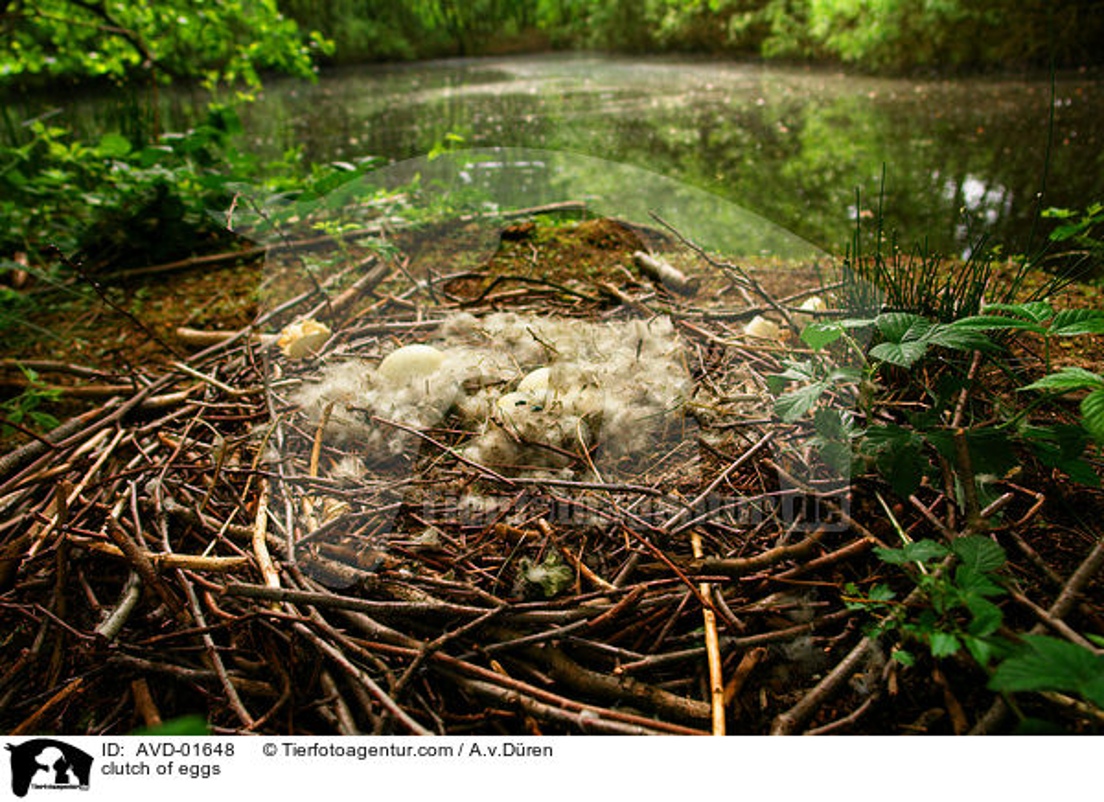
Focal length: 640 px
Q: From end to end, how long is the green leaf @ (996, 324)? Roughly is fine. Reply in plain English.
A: In the real world, the longest dimension of the green leaf @ (996, 324) is about 0.12 m.
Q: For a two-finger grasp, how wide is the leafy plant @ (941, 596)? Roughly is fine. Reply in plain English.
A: Side to side, the width of the leafy plant @ (941, 596) is about 0.17 m.
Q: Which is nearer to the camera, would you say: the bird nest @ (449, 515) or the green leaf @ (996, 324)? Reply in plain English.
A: Of the bird nest @ (449, 515) and the green leaf @ (996, 324), nearest the camera position is the green leaf.
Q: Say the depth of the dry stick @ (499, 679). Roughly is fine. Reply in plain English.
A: Looking through the camera, the dry stick @ (499, 679) is about 0.75 m away.
